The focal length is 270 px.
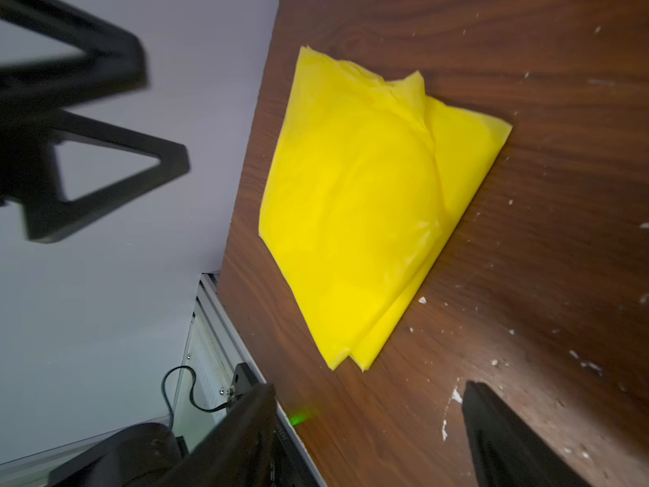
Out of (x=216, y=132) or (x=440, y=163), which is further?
(x=216, y=132)

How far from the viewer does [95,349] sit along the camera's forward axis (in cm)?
49.6

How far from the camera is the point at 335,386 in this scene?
220 millimetres

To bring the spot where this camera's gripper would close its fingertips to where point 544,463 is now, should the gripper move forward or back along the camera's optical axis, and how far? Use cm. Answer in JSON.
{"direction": "back", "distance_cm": 3.8}

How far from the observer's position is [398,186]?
17.2 centimetres

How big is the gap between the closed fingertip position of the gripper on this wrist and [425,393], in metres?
0.089

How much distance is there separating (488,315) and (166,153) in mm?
203

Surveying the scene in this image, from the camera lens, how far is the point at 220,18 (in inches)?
15.51

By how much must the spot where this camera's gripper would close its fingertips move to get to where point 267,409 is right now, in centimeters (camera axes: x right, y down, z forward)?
(-3.3, 0.0, 0.0)

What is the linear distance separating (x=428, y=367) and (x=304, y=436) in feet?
0.472

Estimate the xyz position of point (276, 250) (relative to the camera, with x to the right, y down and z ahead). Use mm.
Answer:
(-46, 7, 282)

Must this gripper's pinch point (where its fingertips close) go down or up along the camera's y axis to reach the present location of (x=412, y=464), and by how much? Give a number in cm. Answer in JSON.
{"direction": "down", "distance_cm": 7.5}

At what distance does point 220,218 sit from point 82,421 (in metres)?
0.434

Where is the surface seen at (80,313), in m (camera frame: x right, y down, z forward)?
(-0.374, 0.101, 0.464)

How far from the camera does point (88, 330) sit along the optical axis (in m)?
0.480

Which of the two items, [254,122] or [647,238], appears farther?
[254,122]

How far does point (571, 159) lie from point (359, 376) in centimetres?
17.9

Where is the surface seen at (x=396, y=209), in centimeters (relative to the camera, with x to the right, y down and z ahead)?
(4.8, -2.0, 17.1)

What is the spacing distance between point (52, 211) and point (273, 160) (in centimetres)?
19.0

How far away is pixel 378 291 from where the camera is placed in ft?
0.581

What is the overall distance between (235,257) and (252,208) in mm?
71

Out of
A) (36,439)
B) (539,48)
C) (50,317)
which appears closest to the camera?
(539,48)

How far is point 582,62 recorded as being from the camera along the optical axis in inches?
4.55

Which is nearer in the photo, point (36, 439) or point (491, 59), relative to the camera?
point (491, 59)

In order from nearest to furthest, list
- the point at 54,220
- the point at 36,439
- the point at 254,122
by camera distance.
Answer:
the point at 54,220 → the point at 254,122 → the point at 36,439

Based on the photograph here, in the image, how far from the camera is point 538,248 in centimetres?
12.3

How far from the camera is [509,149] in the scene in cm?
13.7
